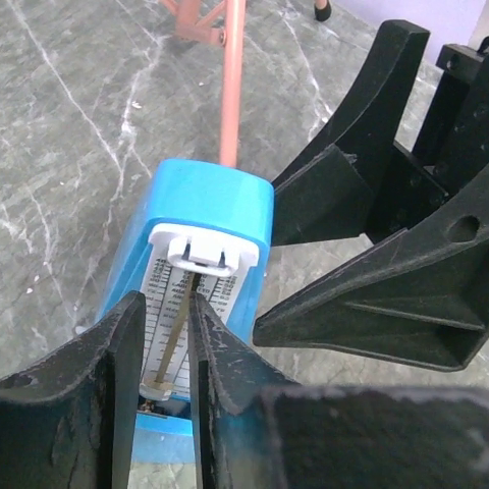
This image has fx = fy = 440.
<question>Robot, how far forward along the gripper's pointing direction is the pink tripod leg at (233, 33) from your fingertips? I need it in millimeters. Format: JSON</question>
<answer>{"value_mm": 213}</answer>
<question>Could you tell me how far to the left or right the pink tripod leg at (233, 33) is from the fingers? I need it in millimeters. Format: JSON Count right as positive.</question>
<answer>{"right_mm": 37}</answer>
